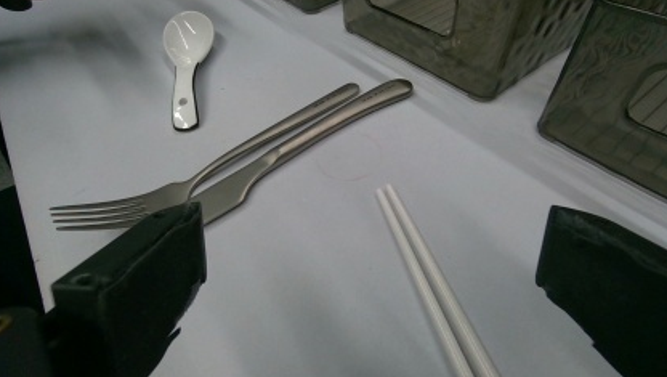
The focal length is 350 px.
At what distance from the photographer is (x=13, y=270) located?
18.1 cm

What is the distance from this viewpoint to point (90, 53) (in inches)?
12.56

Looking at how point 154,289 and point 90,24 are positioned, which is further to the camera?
point 90,24

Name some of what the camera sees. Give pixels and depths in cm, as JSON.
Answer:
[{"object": "chopsticks", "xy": [432, 284], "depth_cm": 15.3}, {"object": "fork", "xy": [212, 166], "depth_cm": 20.5}]

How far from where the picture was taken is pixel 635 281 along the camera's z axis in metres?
0.064

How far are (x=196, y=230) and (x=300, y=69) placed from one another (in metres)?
0.216

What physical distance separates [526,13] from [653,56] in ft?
0.227

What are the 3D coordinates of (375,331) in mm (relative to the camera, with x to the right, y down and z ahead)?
(17, 59, 143)

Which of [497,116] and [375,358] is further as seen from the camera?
[497,116]

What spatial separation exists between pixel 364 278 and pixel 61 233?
6.56 inches

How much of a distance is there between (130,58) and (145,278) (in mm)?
313

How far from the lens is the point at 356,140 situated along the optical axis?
0.215 meters

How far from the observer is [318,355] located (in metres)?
0.139

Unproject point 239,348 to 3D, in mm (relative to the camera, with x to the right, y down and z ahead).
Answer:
(-39, 66, 143)

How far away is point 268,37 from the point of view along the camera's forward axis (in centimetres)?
30.8

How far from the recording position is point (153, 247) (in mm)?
65

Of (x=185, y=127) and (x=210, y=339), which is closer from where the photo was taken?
(x=210, y=339)

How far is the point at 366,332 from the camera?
14.3 centimetres
